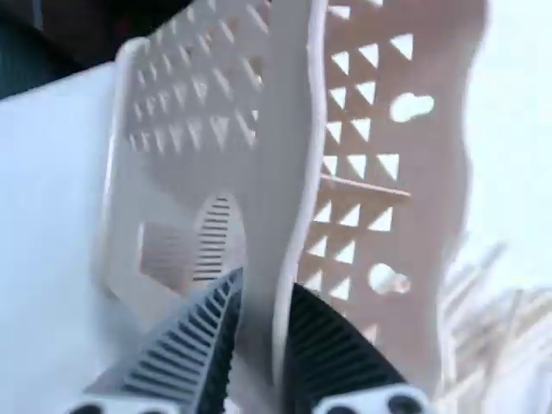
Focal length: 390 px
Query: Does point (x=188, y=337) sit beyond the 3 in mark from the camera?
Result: yes
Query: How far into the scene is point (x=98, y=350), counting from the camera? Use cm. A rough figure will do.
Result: Looks like 24 cm.
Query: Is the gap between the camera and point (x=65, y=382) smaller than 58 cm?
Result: yes
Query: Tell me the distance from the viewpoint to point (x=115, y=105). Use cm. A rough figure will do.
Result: Estimated at 27 cm.
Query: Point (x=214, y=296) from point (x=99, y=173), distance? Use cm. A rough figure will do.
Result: Best guess: 19 cm.
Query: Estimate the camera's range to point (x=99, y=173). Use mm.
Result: The depth is 266 mm.
